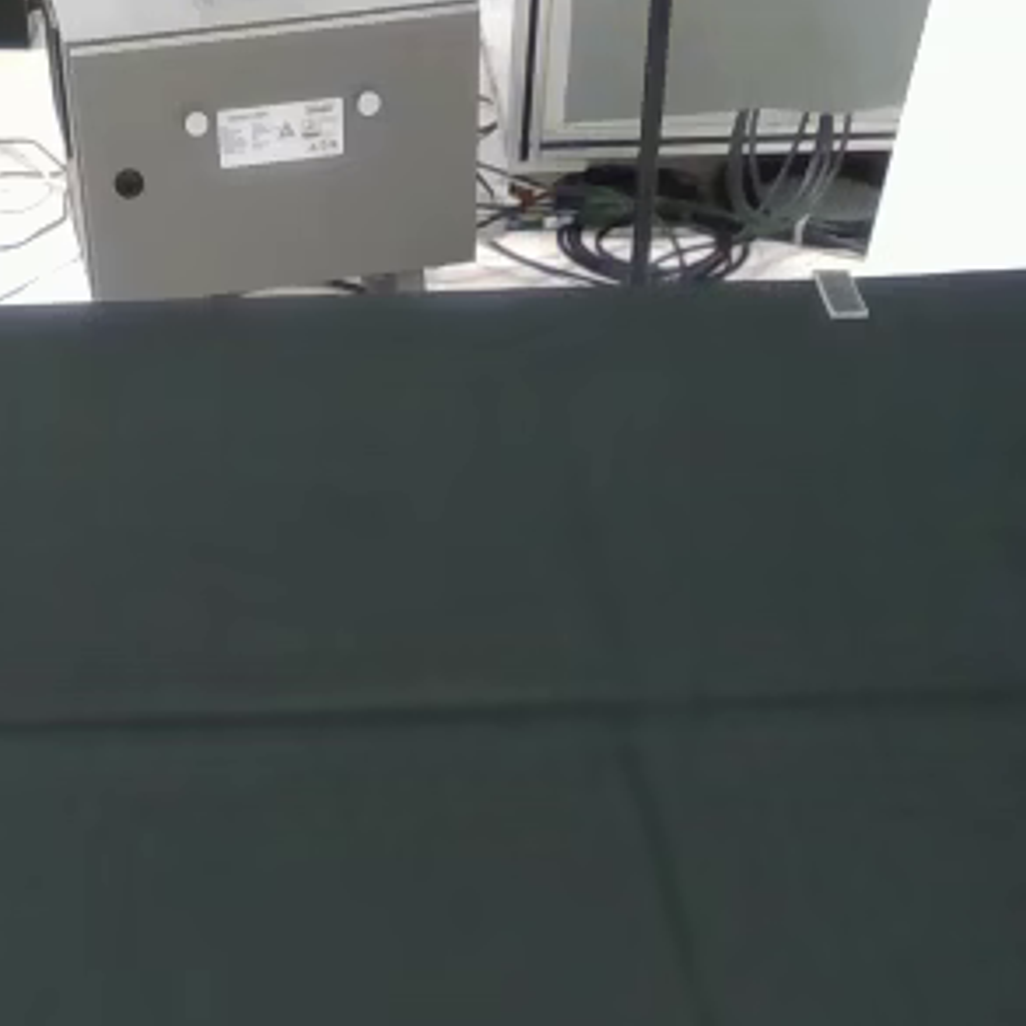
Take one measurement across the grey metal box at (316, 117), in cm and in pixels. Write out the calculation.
True size ≈ 40.2 cm
Edge pixels: (69, 137), (474, 105)
Apparent size = √((474 - 69)² + (137 - 105)²) = 406 px
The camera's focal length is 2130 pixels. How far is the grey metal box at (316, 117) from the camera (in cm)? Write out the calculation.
Depth = focal length × true size / apparent size = 2130 × 40.2 / 406 = 210.9 cm
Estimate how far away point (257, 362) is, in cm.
101.1
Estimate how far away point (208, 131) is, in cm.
211.8
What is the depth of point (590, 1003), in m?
0.689
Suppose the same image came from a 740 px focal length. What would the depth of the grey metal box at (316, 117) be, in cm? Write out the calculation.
Depth = focal length × true size / apparent size = 740 × 40.2 / 406 = 73.3 cm
